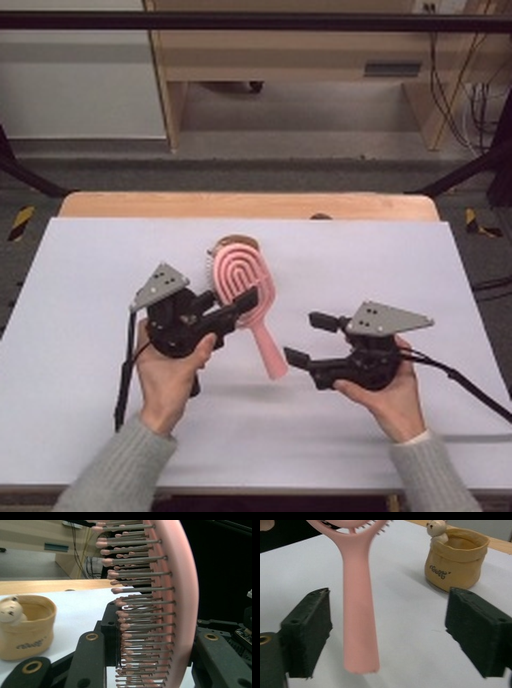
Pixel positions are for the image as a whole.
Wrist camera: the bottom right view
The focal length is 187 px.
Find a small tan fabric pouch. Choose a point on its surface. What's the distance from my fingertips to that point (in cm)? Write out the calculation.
Where the fingertips would meet: pixel (387, 599), depth ~ 11.2 cm
Small tan fabric pouch: pixel (455, 559), depth ~ 25.0 cm
Ahead = object depth - fingertip depth = 25.0 - 11.2 = 13.8 cm
Right of the fingertips ~ 10.3 cm
Down from the fingertips ~ -4.6 cm
Total distance = sqrt(ahead**2 + right**2 + down**2) = sqrt(13.8**2 + 10.3**2 + (-4.6)**2) = 17.8 cm
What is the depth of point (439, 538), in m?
0.26
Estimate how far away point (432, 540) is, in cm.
26.9
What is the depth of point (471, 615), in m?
0.08
